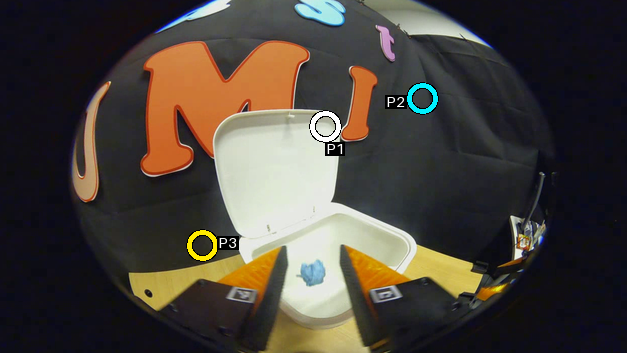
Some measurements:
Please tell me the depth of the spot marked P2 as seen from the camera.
47.6 centimeters

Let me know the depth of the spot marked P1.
26.6 centimeters

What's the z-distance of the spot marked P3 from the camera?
29.2 centimeters

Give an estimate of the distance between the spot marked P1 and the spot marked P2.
54.0 centimeters

